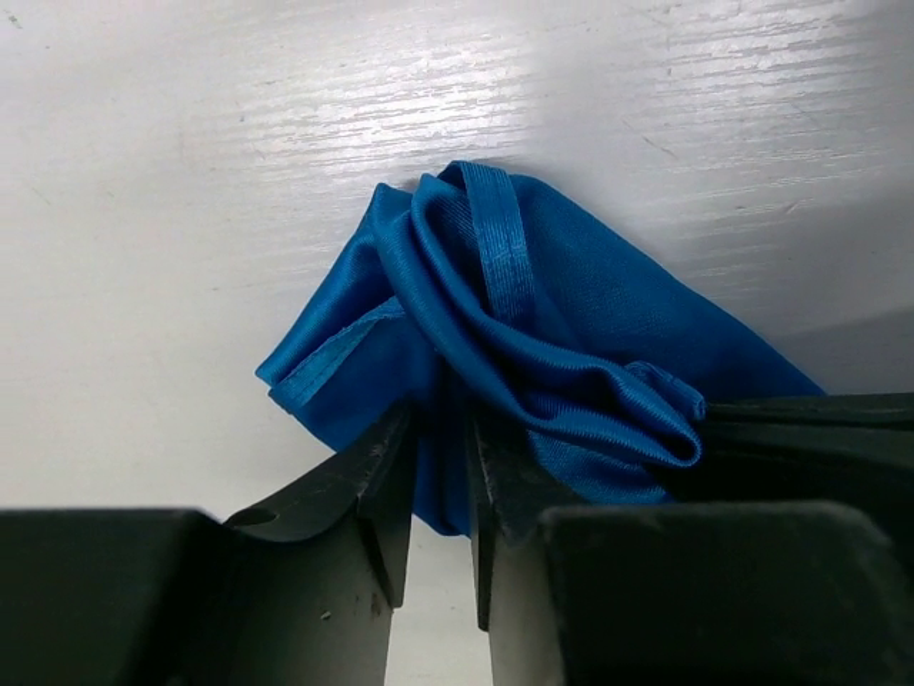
| fingertip-to-blue napkin near x=474, y=286 lateral offset | right by 0.9 cm |
| the blue napkin near x=474, y=286 depth estimate | 11.3 cm |
